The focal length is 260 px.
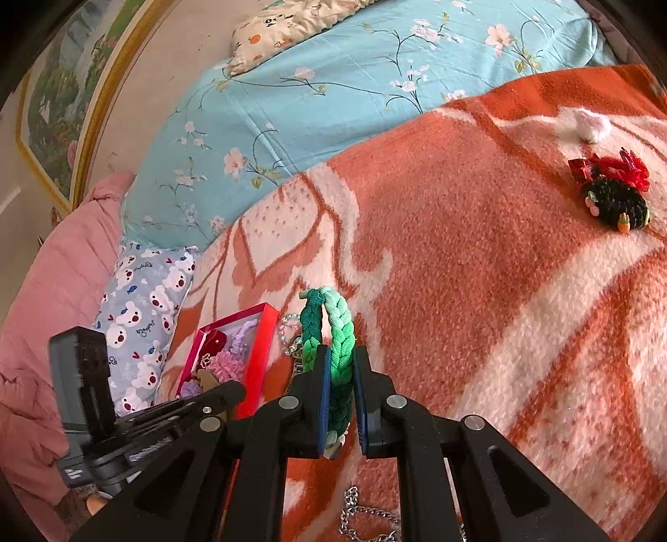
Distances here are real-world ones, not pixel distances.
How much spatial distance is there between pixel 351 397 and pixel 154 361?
624 mm

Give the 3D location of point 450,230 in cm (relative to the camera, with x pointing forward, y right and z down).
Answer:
(24.8, 11.7, -5.9)

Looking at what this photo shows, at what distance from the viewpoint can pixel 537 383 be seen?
0.120 m

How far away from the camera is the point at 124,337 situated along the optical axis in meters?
0.455

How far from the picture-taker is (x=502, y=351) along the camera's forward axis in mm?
151

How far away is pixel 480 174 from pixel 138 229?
2.896ft

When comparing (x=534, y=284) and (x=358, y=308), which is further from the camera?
(x=358, y=308)

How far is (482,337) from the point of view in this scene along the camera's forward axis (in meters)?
0.170

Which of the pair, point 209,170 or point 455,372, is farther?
point 209,170

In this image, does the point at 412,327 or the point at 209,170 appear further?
the point at 209,170

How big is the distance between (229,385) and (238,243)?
1.352 feet

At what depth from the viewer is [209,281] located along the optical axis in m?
0.567

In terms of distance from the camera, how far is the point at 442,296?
21.9cm

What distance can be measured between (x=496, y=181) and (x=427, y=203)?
91mm

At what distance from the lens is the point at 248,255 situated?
503 millimetres

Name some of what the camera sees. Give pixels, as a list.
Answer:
- silver chain (362,518)
- green braided bracelet (336,327)

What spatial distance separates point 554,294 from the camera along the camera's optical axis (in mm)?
139

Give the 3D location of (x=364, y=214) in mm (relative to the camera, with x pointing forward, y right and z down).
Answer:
(366, 37, -106)
